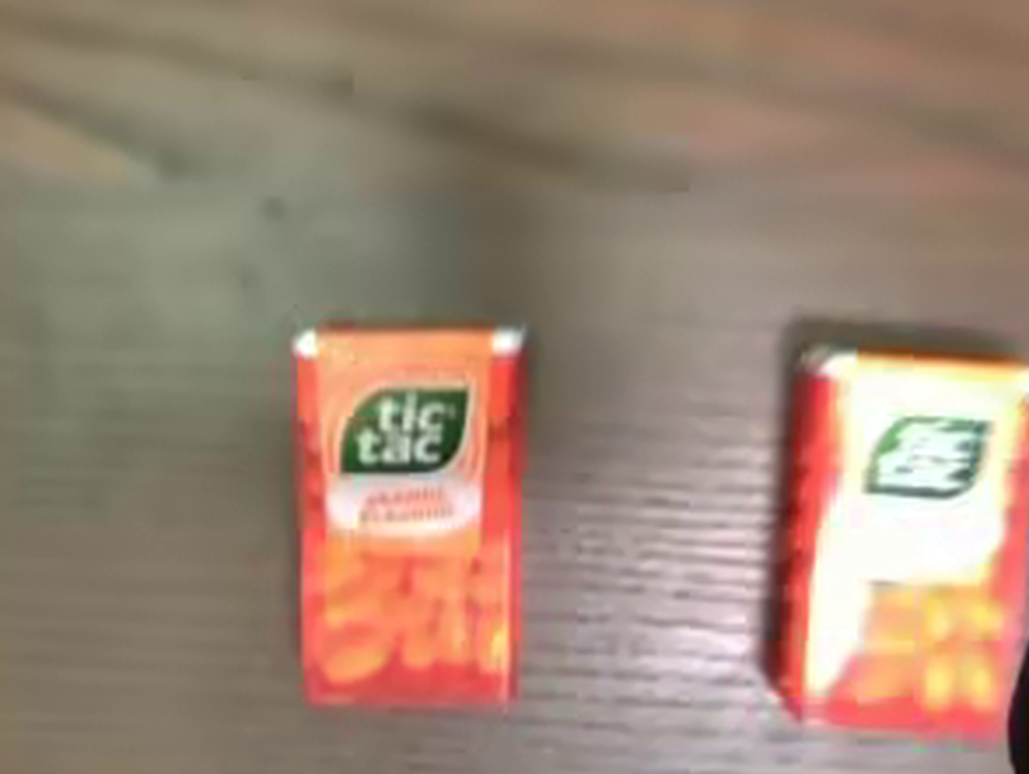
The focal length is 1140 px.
Q1. Next: overall length of the orange box seen at (407,390).
A1. 0.064 meters

Q2. To pick up the orange box seen at (407,390), how wide is it across?
A2. 0.036 meters

Q3. Guess how far the orange box seen at (407,390) is from the lens.
A3. 0.188 meters

